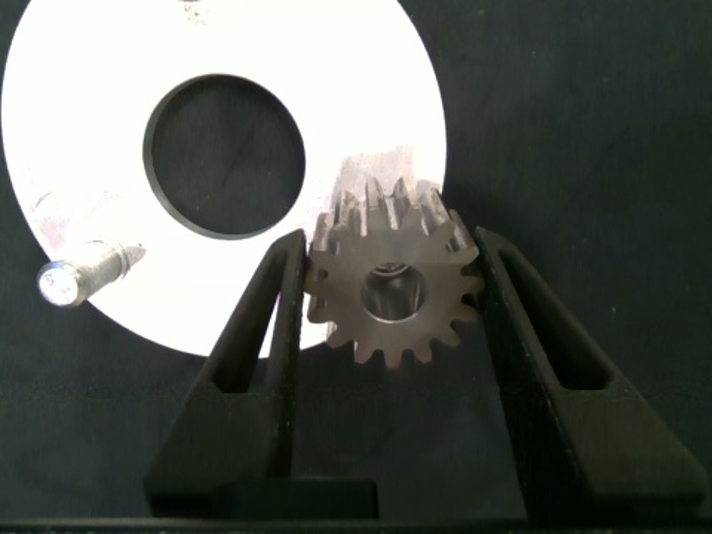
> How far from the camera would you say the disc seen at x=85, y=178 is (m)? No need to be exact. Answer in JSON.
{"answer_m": 0.15}
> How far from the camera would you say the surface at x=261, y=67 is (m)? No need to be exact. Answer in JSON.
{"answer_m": 0.14}
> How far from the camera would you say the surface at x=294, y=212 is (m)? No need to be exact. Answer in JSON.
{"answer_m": 0.15}
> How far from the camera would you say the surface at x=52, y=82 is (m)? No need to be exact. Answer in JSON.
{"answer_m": 0.14}
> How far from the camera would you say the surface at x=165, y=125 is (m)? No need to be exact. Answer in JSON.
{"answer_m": 0.15}
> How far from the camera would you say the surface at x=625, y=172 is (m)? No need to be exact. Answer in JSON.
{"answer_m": 0.16}
